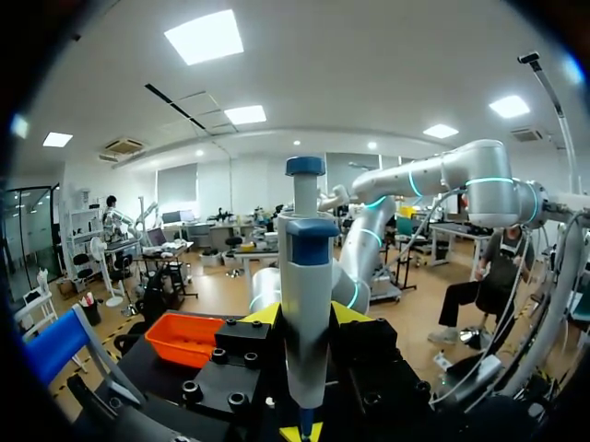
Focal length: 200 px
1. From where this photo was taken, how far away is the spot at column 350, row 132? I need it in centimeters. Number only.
347
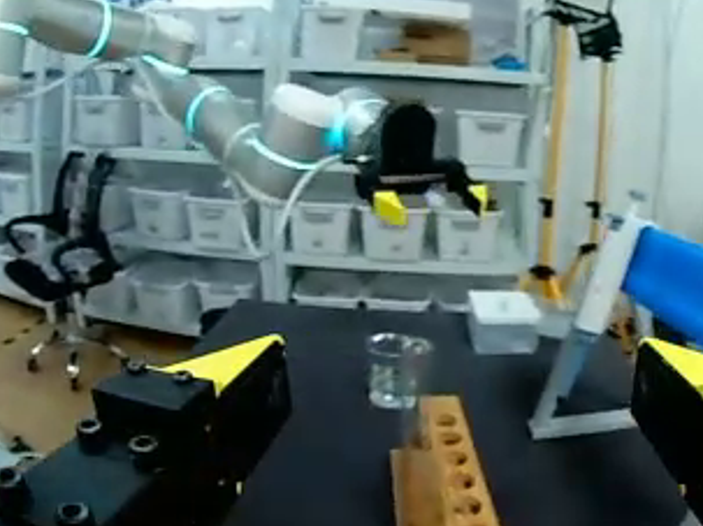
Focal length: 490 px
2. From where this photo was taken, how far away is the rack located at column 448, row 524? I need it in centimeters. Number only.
30
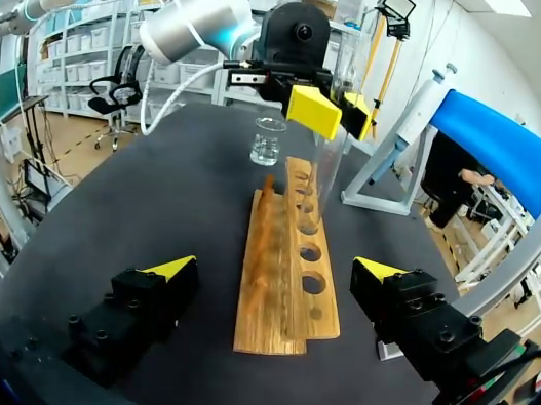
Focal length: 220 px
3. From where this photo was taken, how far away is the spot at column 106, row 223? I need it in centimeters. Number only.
24
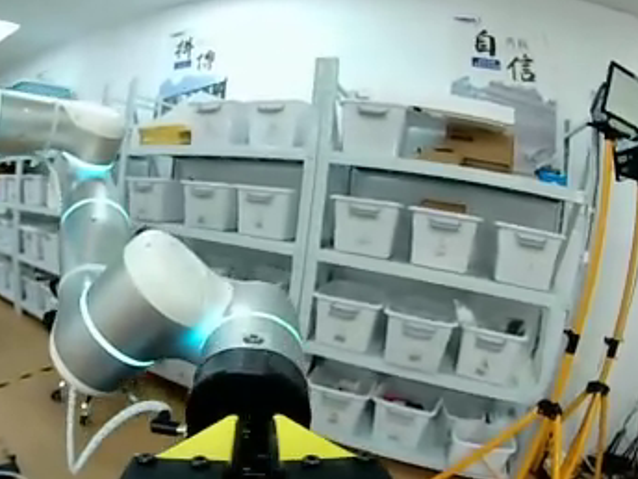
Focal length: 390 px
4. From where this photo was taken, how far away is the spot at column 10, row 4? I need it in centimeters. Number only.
202
